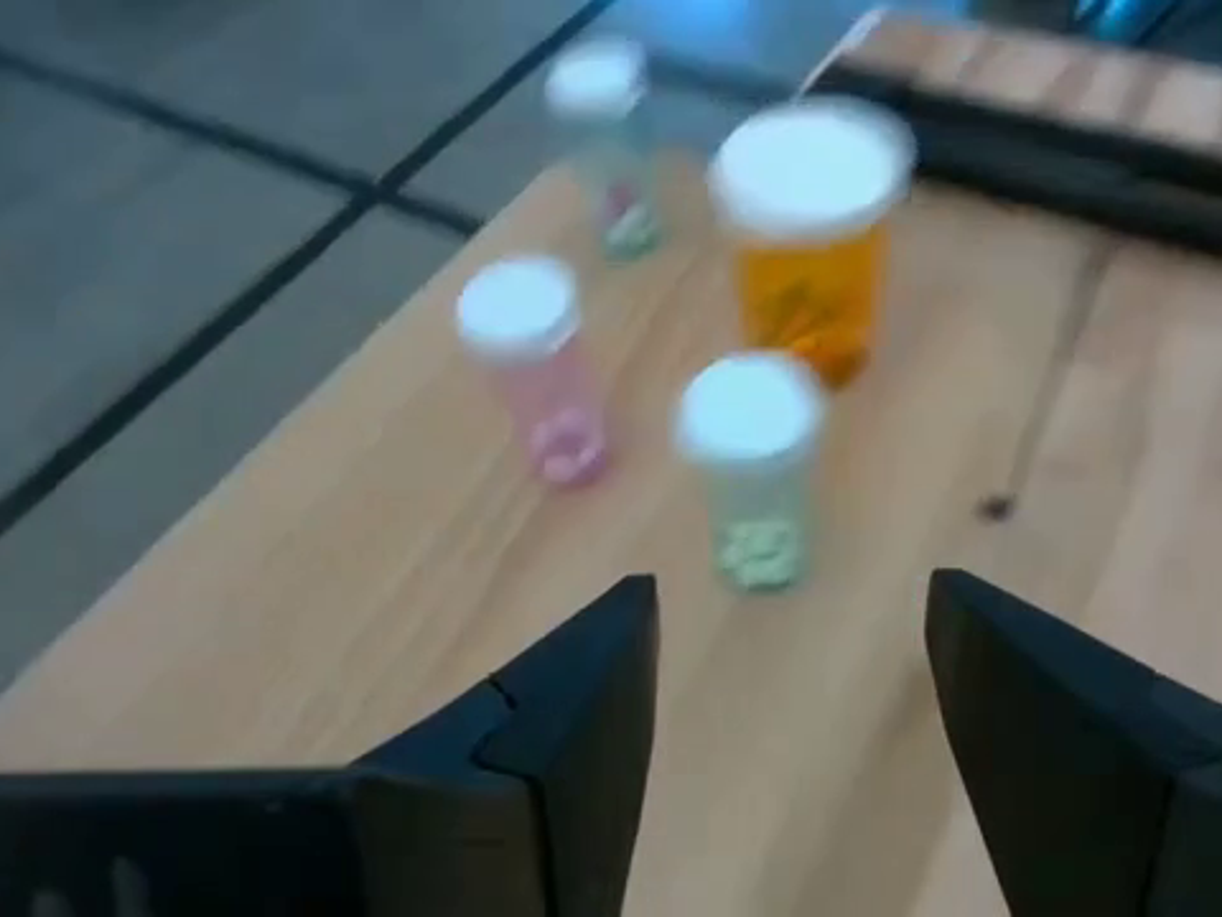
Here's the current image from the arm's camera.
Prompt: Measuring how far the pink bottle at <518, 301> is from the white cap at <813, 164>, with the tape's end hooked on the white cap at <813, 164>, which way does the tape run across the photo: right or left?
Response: Left

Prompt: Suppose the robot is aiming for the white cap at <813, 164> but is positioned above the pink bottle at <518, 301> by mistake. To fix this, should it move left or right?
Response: Right

